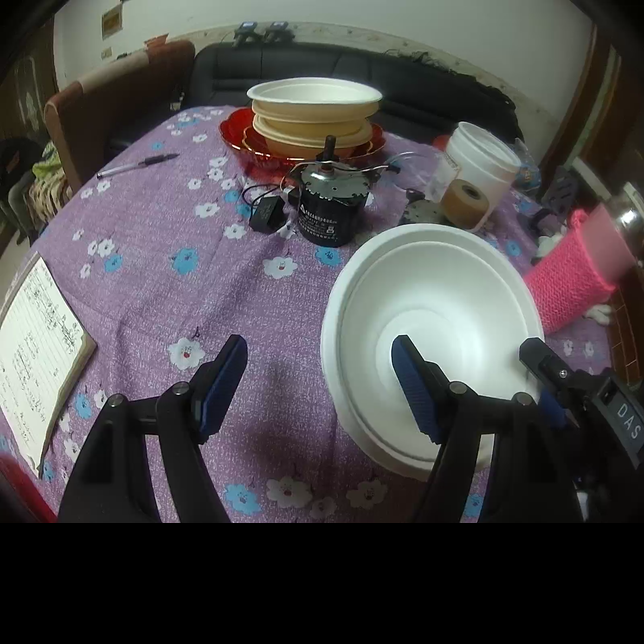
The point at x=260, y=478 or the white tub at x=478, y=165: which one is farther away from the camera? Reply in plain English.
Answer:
Of the pair the point at x=260, y=478 and the white tub at x=478, y=165, the one farther out is the white tub at x=478, y=165.
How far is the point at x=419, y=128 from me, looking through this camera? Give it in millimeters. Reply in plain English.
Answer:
Along the camera's viewing axis, the point at x=419, y=128 is 953 mm out.
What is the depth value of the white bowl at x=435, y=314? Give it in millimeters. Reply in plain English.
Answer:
From where the picture was taken, the white bowl at x=435, y=314 is about 167 mm away.
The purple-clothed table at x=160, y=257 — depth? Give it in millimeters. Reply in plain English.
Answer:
The purple-clothed table at x=160, y=257 has a depth from the camera of 185 mm.
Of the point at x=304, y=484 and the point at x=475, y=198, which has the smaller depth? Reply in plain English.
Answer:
Measured from the camera, the closer of the point at x=304, y=484 and the point at x=475, y=198 is the point at x=304, y=484.
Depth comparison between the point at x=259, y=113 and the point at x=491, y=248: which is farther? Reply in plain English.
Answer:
In this photo, of the point at x=259, y=113 and the point at x=491, y=248, the more distant one is the point at x=259, y=113.
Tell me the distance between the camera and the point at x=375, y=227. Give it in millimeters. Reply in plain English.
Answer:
The point at x=375, y=227 sits 229 mm from the camera.
